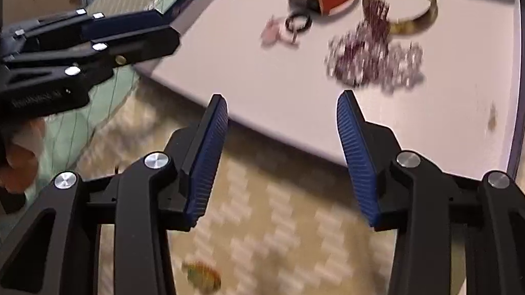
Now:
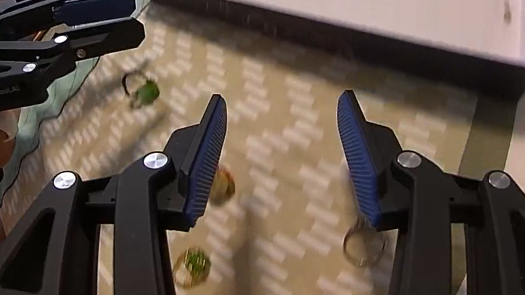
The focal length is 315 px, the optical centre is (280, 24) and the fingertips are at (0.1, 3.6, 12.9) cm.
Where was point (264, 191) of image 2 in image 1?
[246, 288]
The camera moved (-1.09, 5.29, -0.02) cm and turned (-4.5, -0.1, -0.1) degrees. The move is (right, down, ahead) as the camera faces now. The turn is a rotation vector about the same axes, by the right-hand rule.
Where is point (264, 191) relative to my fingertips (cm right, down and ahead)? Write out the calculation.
In image 1: (246, 288)
Lens distortion: too large to triangulate
Estimated depth ~ 13.8 cm
Right of the camera ~ -0.8 cm
Down from the camera ~ 8.1 cm
Offset = (right, down, depth) - fingertips = (-0.8, 8.1, 13.8) - (0.1, 3.6, 12.9) = (-0.9, 4.5, 0.9) cm
Would the fingertips close on that exact spot? no
